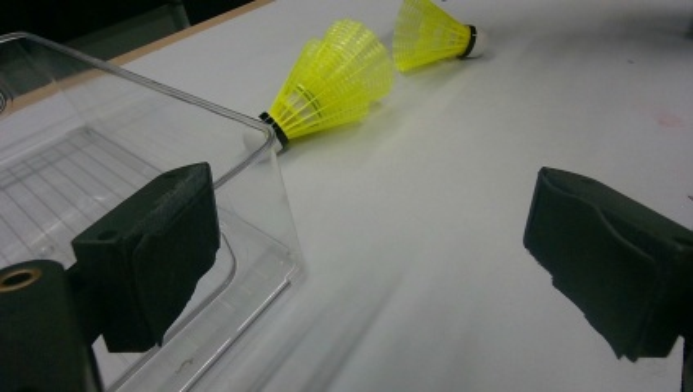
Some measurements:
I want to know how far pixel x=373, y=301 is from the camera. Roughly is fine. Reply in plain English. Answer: It's about 0.16 m away.
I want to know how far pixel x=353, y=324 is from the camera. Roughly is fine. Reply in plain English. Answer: It's about 0.15 m away.
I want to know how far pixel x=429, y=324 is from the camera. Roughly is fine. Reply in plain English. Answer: It's about 0.15 m away.
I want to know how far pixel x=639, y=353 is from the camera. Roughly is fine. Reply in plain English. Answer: It's about 0.06 m away.
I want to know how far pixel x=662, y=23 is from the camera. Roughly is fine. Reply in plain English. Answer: It's about 0.36 m away.
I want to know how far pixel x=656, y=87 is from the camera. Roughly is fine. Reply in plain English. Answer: It's about 0.27 m away.
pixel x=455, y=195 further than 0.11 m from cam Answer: Yes.
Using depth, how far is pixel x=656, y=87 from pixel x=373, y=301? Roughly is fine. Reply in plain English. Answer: Roughly 0.28 m in a straight line.
